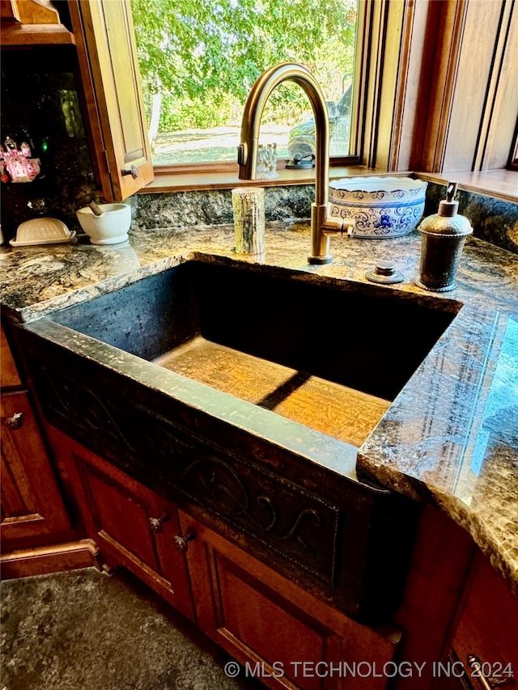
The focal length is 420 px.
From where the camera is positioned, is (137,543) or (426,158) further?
(426,158)

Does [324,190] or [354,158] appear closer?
[324,190]

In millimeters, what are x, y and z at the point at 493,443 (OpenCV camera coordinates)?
(269, 113, 481)

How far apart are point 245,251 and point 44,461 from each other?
762mm

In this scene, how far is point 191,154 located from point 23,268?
72cm

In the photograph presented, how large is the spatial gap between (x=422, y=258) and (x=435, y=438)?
19.2 inches

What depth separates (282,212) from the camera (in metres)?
1.37

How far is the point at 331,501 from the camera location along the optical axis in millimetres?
505

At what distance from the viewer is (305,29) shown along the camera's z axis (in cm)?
133

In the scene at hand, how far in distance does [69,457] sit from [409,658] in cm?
82

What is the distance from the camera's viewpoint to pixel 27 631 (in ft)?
3.86

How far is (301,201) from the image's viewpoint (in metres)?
1.35

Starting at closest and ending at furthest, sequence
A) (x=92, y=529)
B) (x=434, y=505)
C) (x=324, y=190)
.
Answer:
1. (x=434, y=505)
2. (x=324, y=190)
3. (x=92, y=529)

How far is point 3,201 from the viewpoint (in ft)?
4.13

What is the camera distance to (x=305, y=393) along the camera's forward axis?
3.37 ft

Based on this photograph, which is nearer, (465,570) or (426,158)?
(465,570)

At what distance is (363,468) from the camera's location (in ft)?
1.52

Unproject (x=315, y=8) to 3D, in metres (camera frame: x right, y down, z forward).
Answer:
(0.17, -1.04, 1.30)

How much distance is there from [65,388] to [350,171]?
1084 millimetres

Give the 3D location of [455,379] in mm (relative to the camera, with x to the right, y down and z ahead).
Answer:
(276, 49, 590)

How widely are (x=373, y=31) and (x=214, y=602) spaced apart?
1607 mm

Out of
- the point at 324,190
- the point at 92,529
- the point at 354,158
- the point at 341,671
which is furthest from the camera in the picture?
the point at 354,158

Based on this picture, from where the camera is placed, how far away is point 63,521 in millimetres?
1204
